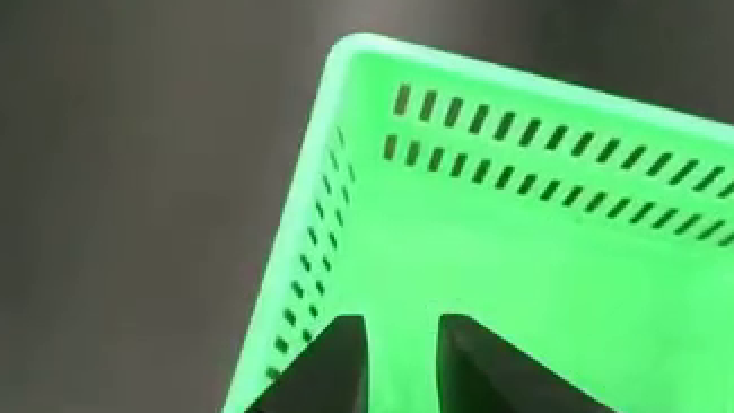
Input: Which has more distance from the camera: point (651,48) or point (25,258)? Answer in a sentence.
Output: Point (651,48) sits farther back.
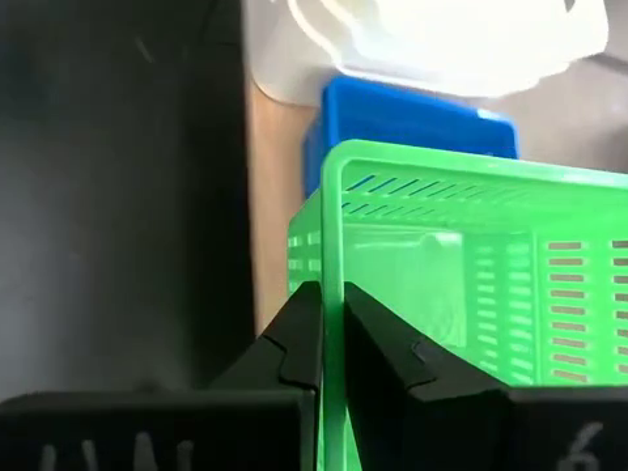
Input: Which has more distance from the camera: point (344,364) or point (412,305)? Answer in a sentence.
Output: Point (412,305) sits farther back.
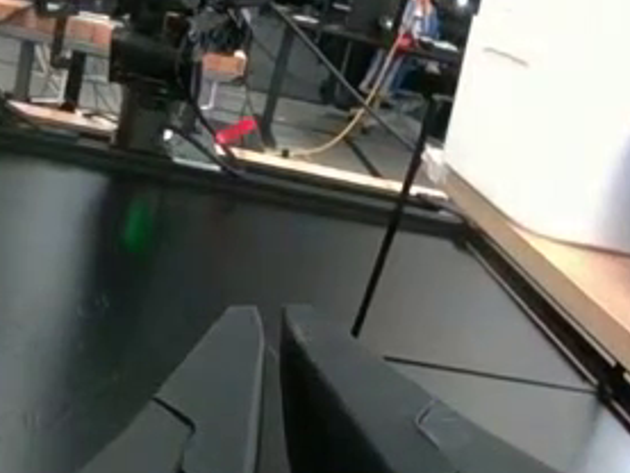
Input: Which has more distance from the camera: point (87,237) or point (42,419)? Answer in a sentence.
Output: Point (87,237) sits farther back.
